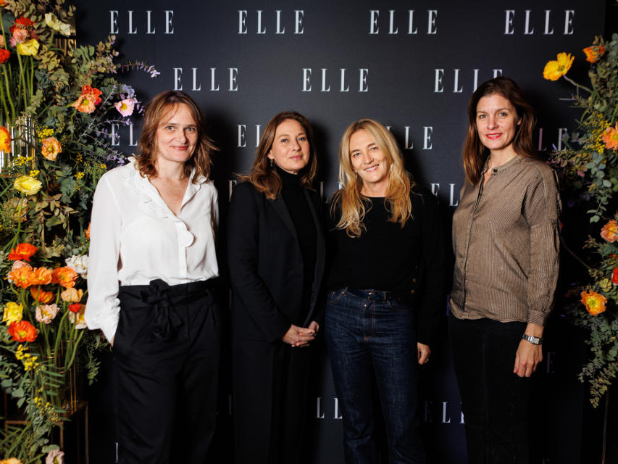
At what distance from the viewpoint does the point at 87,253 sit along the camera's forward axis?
6.51 feet

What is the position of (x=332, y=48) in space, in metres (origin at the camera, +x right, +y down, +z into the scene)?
(0.12, -0.91, 2.20)

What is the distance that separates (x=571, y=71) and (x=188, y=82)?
189cm

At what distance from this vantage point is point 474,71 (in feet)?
7.14

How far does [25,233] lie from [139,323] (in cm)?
74

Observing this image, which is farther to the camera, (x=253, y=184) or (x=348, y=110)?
(x=348, y=110)

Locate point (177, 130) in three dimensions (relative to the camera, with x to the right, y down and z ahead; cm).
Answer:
(-50, -38, 170)

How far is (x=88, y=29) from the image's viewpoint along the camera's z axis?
2.23m

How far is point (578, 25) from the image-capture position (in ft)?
6.95

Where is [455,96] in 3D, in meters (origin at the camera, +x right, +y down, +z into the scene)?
(0.73, -0.67, 2.20)

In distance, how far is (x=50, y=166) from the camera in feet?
6.41

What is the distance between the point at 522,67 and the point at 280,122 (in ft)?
4.06

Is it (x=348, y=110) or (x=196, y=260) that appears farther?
(x=348, y=110)

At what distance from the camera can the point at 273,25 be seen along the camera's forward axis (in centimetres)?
220

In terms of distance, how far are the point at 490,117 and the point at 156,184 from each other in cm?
130

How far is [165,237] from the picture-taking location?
161cm

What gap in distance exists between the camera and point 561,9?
6.96 ft

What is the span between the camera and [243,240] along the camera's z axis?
1767 millimetres

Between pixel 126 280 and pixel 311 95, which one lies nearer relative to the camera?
pixel 126 280

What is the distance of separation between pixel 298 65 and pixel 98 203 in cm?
117

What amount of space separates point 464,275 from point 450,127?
857mm
